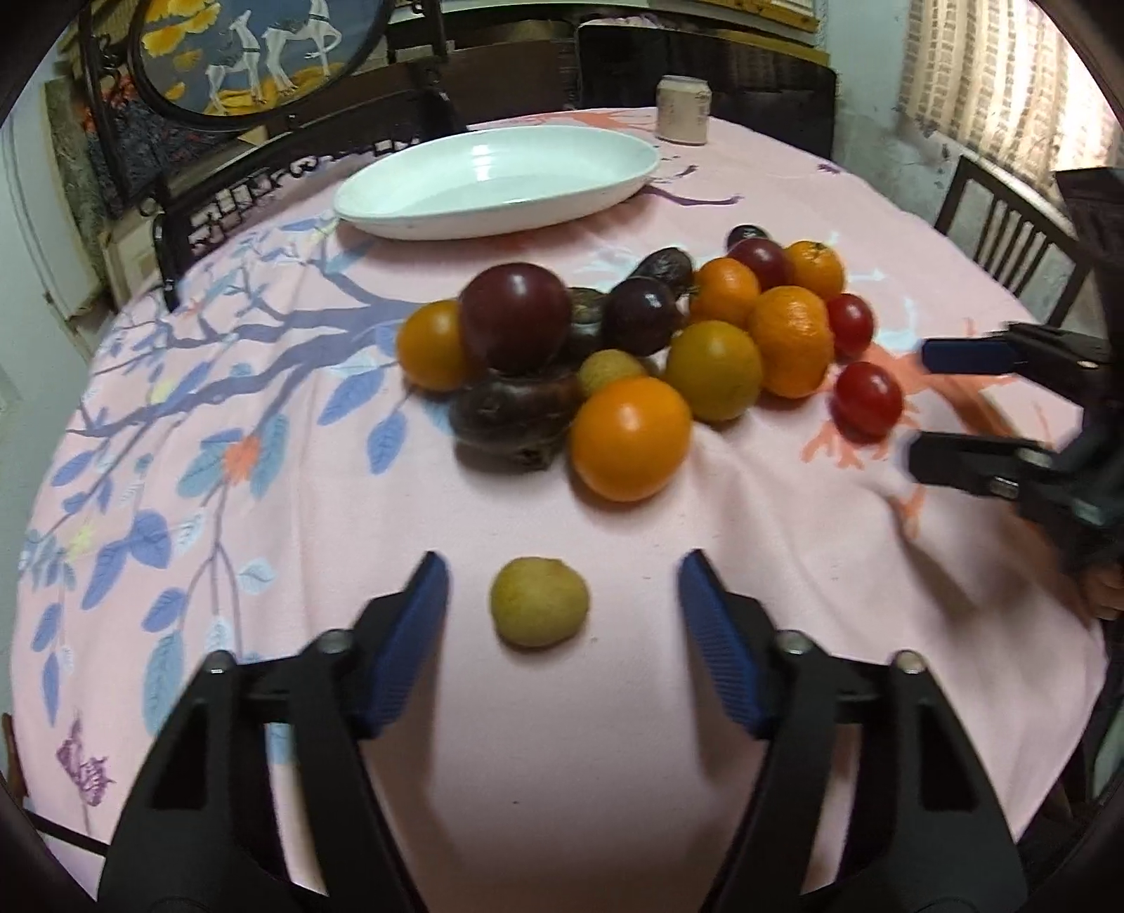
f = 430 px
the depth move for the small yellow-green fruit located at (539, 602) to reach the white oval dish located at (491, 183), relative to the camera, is farther
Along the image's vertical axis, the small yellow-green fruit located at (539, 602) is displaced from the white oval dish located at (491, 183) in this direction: down.
